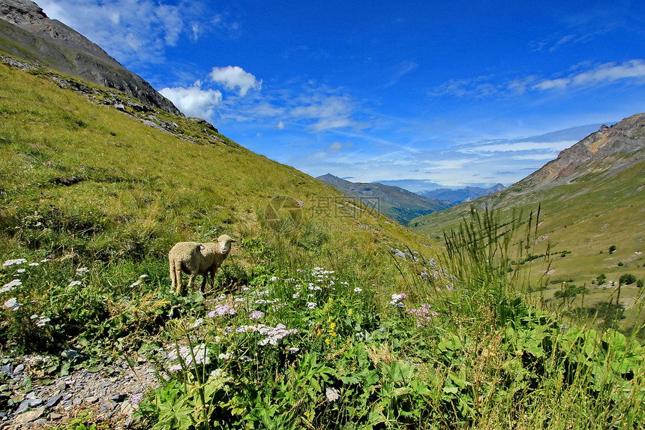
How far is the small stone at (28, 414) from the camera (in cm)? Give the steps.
Edge pixels: (14, 422), (45, 408)
Physical size ≈ 30.7 cm
Size in pixels = √((45 − 14)² + (422 − 408)²) = 34 px
Focal length ≈ 270 px
Distance from the camera = focal length × physical size ÷ size in pixels = 270 × 30.7 ÷ 34 = 243.8 cm
